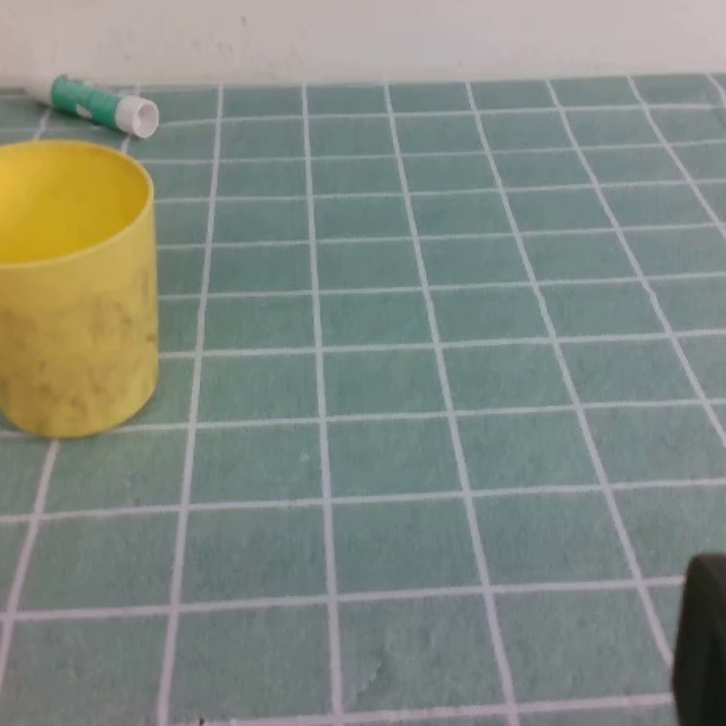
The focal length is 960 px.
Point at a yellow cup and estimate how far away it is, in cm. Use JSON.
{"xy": [42, 292], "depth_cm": 29.5}
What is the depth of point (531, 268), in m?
0.449
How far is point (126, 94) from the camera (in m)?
0.542
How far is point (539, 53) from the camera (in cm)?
60.3
